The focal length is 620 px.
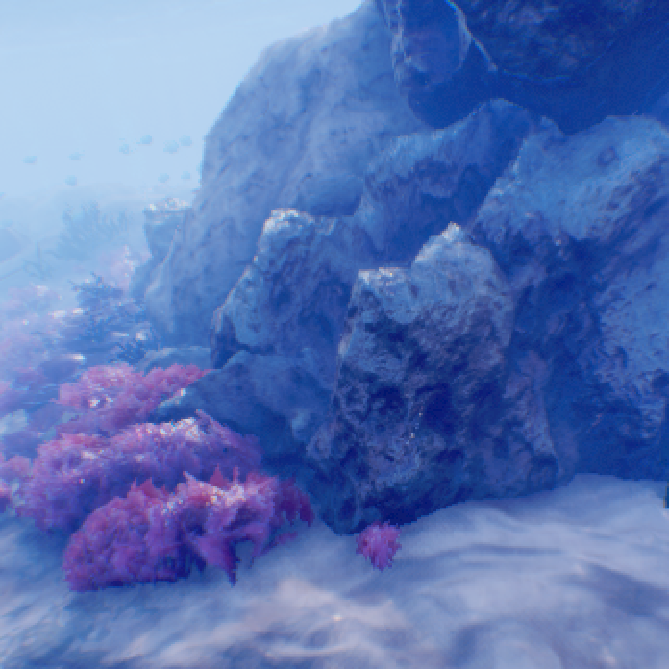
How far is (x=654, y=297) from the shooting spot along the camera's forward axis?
6.42 m

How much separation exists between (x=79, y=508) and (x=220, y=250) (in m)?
4.82

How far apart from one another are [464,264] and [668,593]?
3.34 m

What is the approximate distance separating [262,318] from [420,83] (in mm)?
3415

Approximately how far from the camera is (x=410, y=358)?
5583 mm

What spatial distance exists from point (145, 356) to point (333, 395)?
16.5ft

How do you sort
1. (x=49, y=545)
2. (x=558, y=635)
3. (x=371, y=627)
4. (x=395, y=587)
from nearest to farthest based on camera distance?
1. (x=558, y=635)
2. (x=371, y=627)
3. (x=395, y=587)
4. (x=49, y=545)

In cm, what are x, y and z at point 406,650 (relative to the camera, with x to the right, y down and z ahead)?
(49, 214, 392)

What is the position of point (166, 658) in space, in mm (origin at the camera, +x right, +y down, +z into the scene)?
(-1197, 2356, 4380)

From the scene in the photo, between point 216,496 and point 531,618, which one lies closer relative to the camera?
point 531,618

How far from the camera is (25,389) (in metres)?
10.6

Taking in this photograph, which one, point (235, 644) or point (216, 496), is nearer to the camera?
point (235, 644)

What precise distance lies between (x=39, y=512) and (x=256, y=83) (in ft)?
23.8

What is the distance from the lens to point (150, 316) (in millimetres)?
11595

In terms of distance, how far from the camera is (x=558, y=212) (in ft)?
21.0

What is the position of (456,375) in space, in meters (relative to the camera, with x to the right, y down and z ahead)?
(1.21, 0.43, 5.91)

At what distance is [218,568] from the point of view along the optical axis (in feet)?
17.6

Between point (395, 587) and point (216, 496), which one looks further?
point (216, 496)

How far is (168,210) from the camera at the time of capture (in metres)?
13.8

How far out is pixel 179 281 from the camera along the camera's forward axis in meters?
10.2

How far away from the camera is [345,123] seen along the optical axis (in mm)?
8811

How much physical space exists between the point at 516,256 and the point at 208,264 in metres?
5.13

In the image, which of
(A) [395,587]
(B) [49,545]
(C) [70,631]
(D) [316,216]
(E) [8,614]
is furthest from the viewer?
(D) [316,216]
